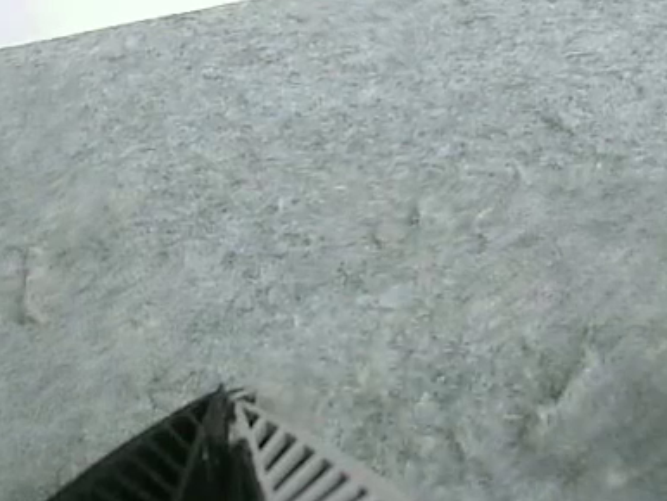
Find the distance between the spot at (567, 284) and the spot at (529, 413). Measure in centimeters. They're about 5.3 centimeters apart.
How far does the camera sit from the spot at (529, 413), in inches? Maybe 8.7 inches.
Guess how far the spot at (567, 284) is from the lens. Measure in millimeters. Estimated at 256 millimeters.
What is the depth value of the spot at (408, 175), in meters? Close to 0.306 meters.
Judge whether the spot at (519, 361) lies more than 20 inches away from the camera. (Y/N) N
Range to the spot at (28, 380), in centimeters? I'd estimate 24.9 centimeters.
